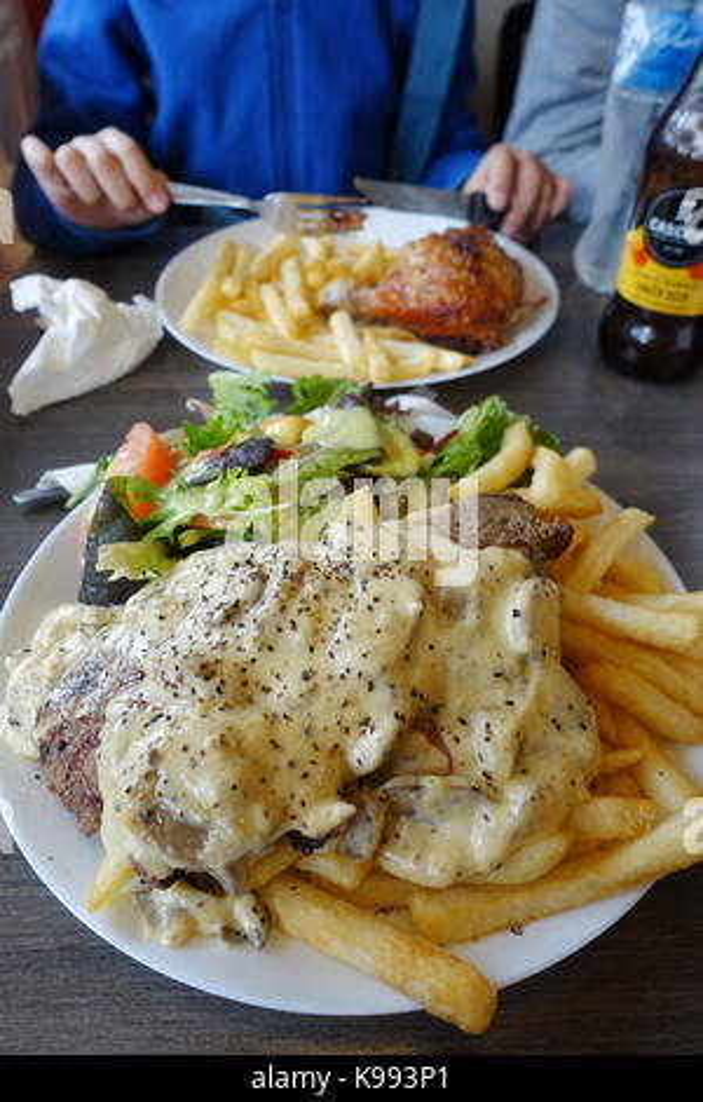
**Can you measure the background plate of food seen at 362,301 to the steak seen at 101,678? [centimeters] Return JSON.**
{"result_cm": 34.3}

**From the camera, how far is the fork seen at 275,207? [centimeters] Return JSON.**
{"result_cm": 72.8}

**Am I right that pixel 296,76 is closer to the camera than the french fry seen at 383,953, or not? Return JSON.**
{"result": false}

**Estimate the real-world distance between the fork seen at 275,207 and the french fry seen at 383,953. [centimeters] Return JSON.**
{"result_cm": 51.9}

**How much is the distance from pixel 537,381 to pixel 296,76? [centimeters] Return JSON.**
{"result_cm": 32.4}

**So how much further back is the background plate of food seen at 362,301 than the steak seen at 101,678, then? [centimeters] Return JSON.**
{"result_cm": 25.5}

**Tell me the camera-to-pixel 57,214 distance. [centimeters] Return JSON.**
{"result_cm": 72.4}

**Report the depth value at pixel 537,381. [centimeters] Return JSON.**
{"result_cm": 65.3}

